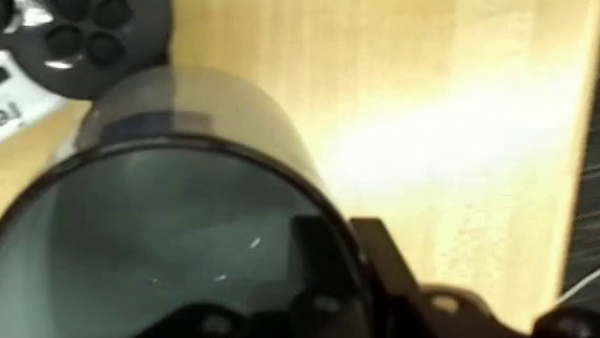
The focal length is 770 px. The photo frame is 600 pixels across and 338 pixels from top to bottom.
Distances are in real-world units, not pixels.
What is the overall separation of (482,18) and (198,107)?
0.141 metres

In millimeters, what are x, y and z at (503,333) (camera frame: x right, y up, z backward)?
(31, -26, -124)

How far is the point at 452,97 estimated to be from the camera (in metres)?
0.282

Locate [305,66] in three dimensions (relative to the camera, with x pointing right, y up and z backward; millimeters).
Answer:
(1, 35, -268)

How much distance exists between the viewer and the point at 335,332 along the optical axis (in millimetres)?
119

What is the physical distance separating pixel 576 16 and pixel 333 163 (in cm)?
9.5

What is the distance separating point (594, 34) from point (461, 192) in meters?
0.070

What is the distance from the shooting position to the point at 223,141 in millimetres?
142

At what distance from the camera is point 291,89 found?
0.888 ft

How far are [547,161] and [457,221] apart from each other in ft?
0.127

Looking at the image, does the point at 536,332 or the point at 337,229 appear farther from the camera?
the point at 337,229

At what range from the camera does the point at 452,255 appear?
1.016 ft

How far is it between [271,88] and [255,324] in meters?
0.154

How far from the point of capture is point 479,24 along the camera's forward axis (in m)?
0.272

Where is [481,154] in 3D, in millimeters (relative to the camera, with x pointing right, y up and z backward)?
(66, 5, -293)

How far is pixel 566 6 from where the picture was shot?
0.898 ft

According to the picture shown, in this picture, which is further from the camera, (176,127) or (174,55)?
(174,55)

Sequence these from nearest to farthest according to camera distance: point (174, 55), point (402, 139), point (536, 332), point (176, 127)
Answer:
point (536, 332) → point (176, 127) → point (174, 55) → point (402, 139)

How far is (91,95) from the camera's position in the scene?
0.716ft

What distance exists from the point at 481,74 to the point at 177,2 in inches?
4.30

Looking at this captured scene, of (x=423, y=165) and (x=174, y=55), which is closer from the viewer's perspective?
(x=174, y=55)

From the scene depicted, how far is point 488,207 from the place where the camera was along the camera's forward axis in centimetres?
30.3

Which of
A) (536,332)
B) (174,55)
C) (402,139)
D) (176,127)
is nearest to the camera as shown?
(536,332)
